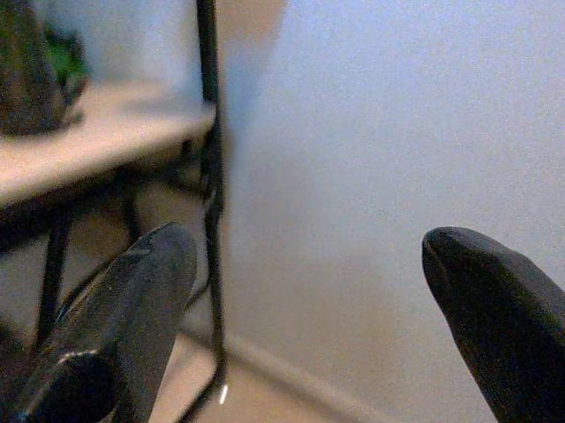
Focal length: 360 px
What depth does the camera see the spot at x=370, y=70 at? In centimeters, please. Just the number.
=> 45.3
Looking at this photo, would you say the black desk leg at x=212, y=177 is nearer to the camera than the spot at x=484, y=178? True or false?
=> False.
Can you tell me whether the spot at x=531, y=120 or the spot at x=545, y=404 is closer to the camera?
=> spot at x=545, y=404
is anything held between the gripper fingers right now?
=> No, there's nothing between the fingers.
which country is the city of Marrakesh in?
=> Morocco
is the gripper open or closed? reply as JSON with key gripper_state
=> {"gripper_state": "open"}
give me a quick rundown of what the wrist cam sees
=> A blurry view of a plain pale wall fills most of the right side, with a skirting board running along the floor. On the left is a light-topped table or shelf unit with a black frame, with a dark object and something green on top. Two dark gripper fingers show at the lower left and right.
